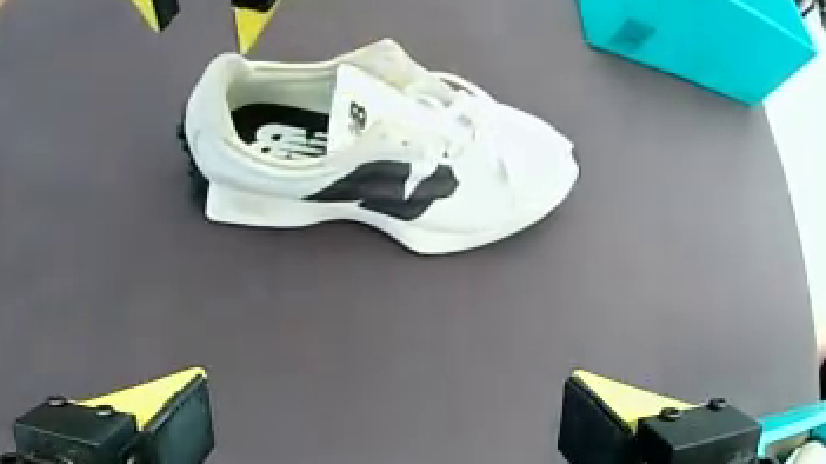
**Question:** Can you tell me if the shoe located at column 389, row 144 is narrow enough for a gripper that opens to 0.062 metres?
[1] Yes
[2] No
**Answer:** [2] No

**Question:** The insole located at column 285, row 133 needs to end up where the shoe located at column 389, row 144 is; how far left/right, up/down and forward/back should it go by the camera's axes?
[1] 0.07 metres to the left, 0.01 metres down, 0.05 metres back
[2] 0.07 metres to the right, 0.01 metres down, 0.05 metres back
**Answer:** [2] 0.07 metres to the right, 0.01 metres down, 0.05 metres back

